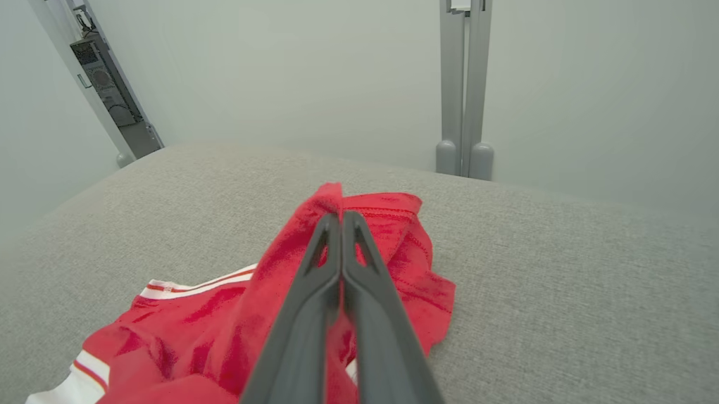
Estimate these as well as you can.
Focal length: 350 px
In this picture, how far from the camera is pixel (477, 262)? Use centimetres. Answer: 28 centimetres
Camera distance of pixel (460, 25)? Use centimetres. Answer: 57 centimetres
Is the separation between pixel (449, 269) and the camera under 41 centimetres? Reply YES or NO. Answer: YES
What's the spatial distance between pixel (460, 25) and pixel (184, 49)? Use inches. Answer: 27 inches
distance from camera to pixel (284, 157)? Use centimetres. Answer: 48 centimetres
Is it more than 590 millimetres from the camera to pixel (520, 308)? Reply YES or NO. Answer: NO
